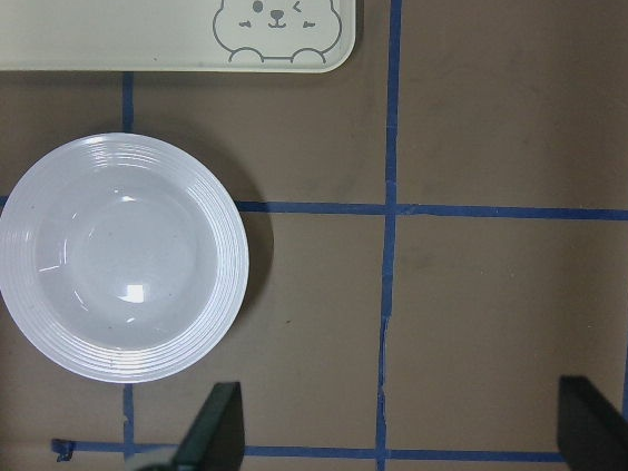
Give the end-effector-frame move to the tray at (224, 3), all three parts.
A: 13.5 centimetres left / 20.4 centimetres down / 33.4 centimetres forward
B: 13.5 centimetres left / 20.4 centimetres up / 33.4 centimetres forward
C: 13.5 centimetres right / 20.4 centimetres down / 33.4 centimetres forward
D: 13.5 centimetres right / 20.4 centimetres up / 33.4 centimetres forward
B
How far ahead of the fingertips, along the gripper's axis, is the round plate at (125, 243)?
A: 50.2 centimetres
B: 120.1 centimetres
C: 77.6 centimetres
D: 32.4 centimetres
D
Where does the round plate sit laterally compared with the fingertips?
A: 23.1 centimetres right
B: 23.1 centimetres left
B
